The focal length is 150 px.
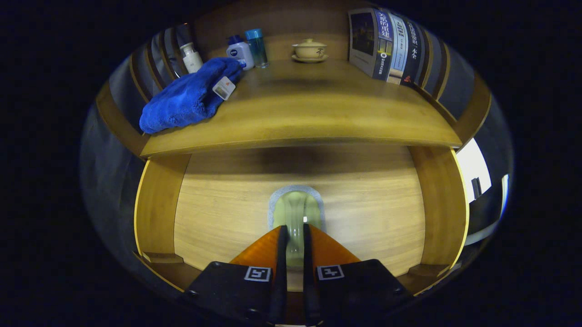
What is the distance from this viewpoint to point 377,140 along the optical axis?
0.14 meters

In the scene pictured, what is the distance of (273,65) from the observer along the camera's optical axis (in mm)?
291

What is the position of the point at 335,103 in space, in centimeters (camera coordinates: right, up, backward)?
(5.1, 9.5, -16.4)

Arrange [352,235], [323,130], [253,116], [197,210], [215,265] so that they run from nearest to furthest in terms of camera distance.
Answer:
[215,265]
[323,130]
[253,116]
[352,235]
[197,210]

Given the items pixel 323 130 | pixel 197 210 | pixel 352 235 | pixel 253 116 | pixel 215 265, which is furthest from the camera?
pixel 197 210

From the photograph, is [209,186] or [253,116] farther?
[209,186]

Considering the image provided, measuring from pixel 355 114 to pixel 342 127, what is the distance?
0.108 ft

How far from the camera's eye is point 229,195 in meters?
0.25

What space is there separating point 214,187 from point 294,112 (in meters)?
0.22

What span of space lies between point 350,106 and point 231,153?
0.25 m

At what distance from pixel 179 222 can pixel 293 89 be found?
362 millimetres

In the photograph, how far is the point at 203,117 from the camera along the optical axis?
160 mm

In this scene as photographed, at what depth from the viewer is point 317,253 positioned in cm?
8.7

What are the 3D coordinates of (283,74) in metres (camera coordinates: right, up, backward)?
(-0.023, 0.217, -0.238)

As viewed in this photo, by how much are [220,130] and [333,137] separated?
0.13m

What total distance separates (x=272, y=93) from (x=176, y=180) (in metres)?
0.28

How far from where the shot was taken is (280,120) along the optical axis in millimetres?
156

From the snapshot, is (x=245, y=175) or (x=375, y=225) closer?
(x=375, y=225)

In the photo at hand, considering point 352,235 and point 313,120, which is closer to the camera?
point 313,120

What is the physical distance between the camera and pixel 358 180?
243mm

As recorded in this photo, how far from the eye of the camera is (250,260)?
0.251 ft

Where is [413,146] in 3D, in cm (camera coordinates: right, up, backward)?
(24.6, 5.4, -23.2)

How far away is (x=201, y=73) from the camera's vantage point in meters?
0.14
